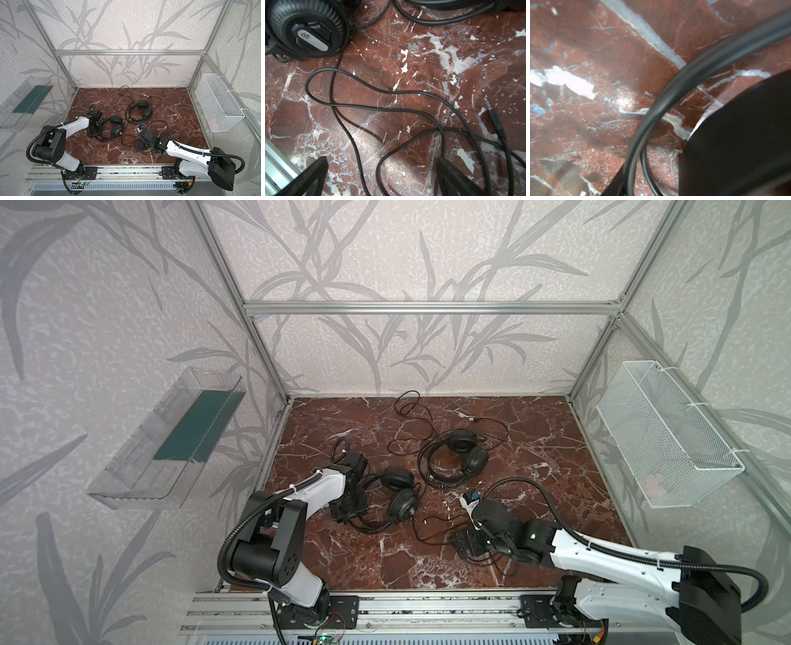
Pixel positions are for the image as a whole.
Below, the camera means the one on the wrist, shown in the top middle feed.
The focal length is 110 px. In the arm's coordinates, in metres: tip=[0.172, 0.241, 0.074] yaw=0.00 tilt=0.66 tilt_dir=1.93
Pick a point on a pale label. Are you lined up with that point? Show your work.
Pale label: pixel (312, 39)
Going straight down, the gripper lands at: (391, 143)
Error right in the image ~ -0.088 m
Error up in the image ~ 0.127 m
Image right, in the arm's axes = (cos(yaw), sin(yaw)) = (cos(0.00), sin(0.00)) = (1.000, 0.000)
Image up, in the arm's axes = (-sin(yaw), cos(yaw)) = (0.000, 1.000)
Move = error right * image right + error up * image up = -0.088 * (1.000, 0.000) + 0.127 * (0.000, 1.000) = (-0.088, 0.127) m
Target = tip + move = (0.172, 0.241) + (-0.088, 0.127) = (0.084, 0.368) m
Distance to move = sqrt((-0.088)**2 + 0.127**2) = 0.155 m
Lined up (within 0.02 m)? 0.155 >= 0.02, so no
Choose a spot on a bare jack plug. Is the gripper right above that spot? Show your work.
Bare jack plug: pixel (491, 113)
Going straight down, the gripper lands at: (391, 143)
Error right in the image ~ 0.118 m
Error up in the image ~ 0.038 m
Image right, in the arm's axes = (cos(yaw), sin(yaw)) = (cos(0.00), sin(0.00)) = (1.000, 0.000)
Image up, in the arm's axes = (-sin(yaw), cos(yaw)) = (0.000, 1.000)
Move = error right * image right + error up * image up = 0.118 * (1.000, 0.000) + 0.038 * (0.000, 1.000) = (0.118, 0.038) m
Target = tip + move = (0.172, 0.241) + (0.118, 0.038) = (0.290, 0.279) m
Distance to move = sqrt(0.118**2 + 0.038**2) = 0.124 m
Lined up (within 0.02 m)? 0.124 >= 0.02, so no
